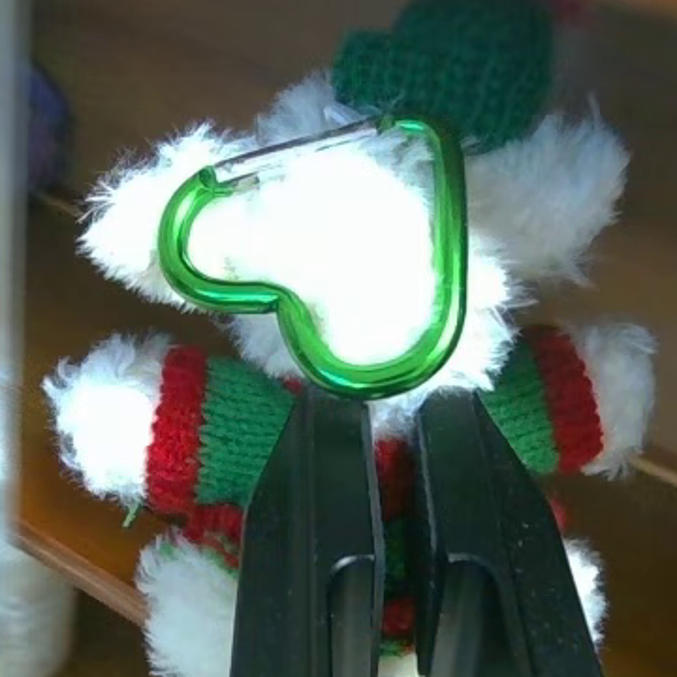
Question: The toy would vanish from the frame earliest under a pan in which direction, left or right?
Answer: Right.

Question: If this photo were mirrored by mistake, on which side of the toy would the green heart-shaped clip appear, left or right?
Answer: Left.

